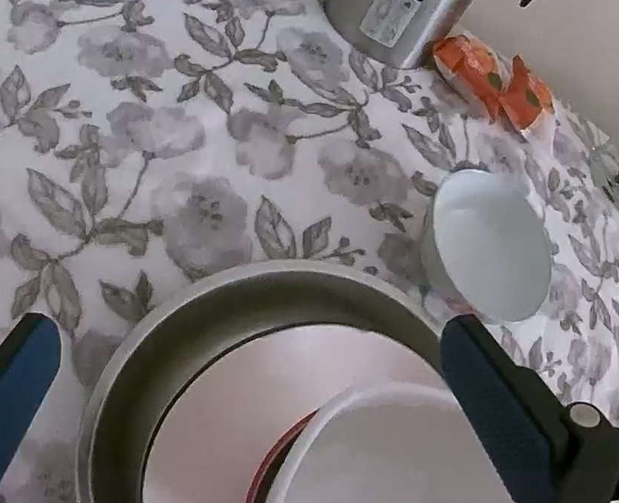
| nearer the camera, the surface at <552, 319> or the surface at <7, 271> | the surface at <7, 271> |
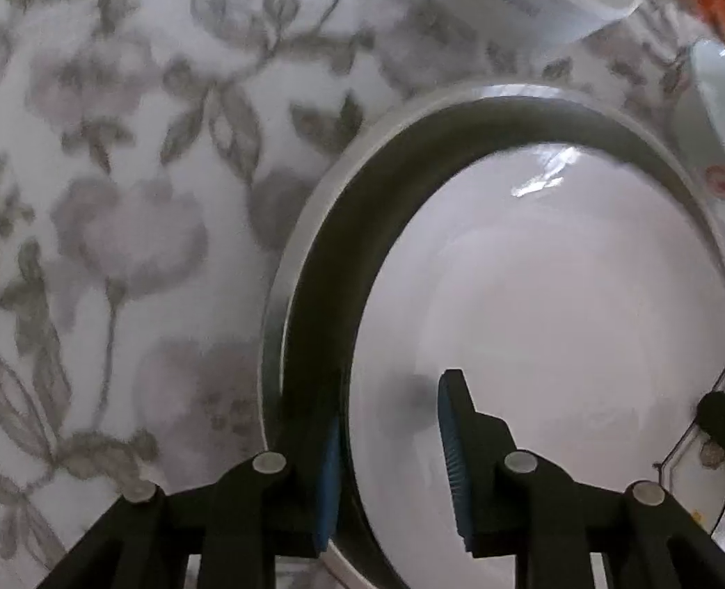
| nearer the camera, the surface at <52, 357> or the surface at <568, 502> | the surface at <568, 502> |
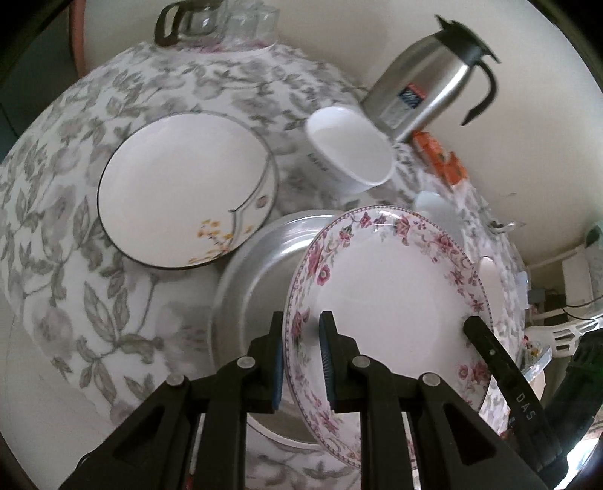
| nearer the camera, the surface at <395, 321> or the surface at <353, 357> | the surface at <353, 357> |
